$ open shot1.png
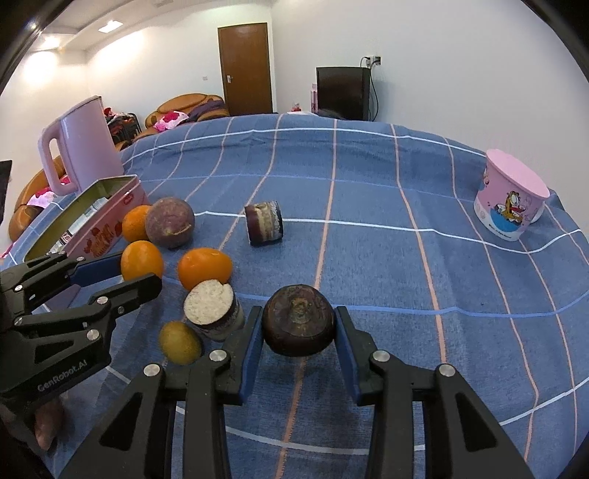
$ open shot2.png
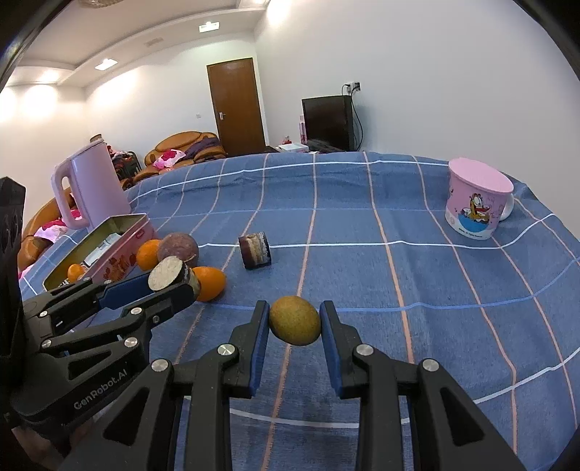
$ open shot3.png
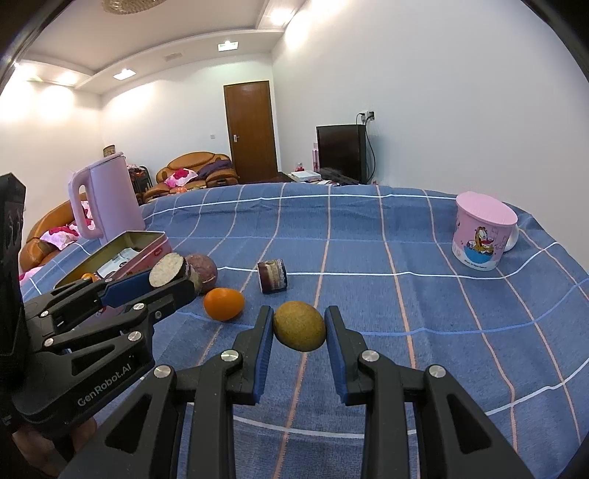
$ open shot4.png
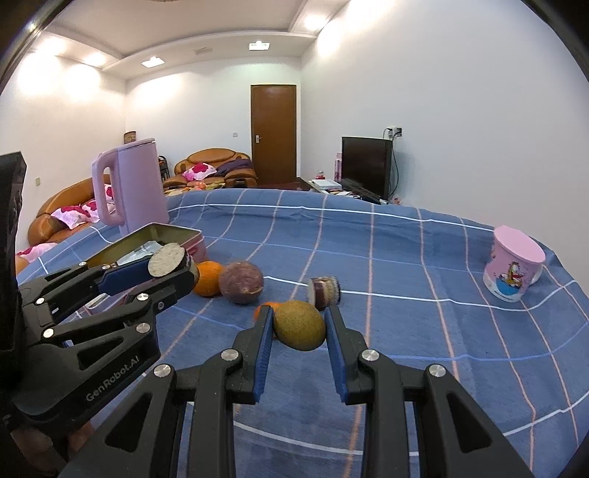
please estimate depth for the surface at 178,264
Approximately 139 mm.
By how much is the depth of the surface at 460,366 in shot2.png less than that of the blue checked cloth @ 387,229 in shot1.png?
92 mm.
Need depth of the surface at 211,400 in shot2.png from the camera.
Approximately 51 mm.
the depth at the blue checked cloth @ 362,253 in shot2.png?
Approximately 227 mm.
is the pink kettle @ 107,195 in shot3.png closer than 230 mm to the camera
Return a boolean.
False
